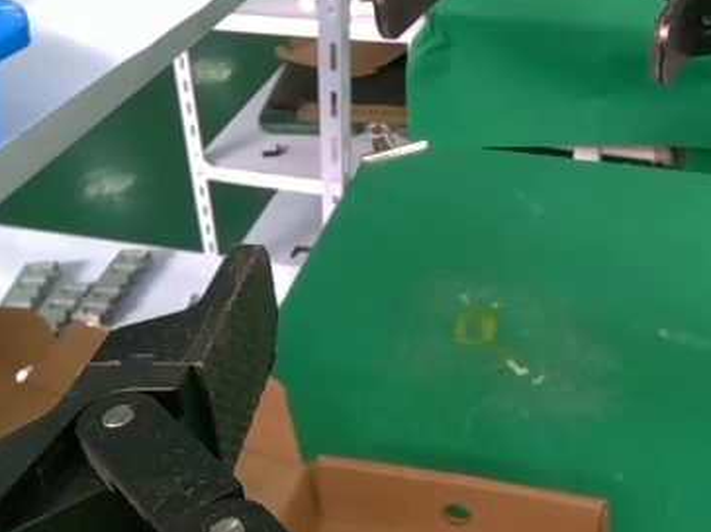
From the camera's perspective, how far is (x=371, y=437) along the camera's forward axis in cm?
61.8

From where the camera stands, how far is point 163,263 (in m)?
0.941

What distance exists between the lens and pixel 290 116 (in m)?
1.924

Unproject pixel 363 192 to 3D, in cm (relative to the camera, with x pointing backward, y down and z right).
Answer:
(-84.6, -7.3, 1.0)

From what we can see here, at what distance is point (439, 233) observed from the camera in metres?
0.791

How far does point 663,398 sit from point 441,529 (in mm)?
207

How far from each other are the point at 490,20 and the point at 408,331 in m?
0.815

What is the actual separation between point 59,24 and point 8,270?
0.506 m

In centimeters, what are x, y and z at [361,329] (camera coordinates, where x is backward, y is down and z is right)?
(-70.1, 5.1, 0.7)

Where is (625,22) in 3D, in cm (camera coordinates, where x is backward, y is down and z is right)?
(-133.6, -40.2, 44.5)

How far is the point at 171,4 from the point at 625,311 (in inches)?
16.92

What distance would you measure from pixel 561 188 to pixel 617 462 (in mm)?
334

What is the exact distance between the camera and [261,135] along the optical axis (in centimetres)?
188.8

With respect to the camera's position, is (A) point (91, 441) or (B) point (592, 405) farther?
(B) point (592, 405)

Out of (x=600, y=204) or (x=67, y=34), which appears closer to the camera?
(x=67, y=34)

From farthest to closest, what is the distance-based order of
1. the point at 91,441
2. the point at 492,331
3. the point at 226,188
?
the point at 226,188 > the point at 492,331 > the point at 91,441

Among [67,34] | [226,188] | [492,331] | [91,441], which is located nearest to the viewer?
[91,441]

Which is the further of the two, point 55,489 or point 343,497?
point 343,497

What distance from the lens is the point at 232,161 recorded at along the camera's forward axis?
1.814 metres

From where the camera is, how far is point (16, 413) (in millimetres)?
534

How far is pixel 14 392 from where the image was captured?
21.05 inches

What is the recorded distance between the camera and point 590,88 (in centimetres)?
139.1

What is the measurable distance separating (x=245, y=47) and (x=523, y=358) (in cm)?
241.4
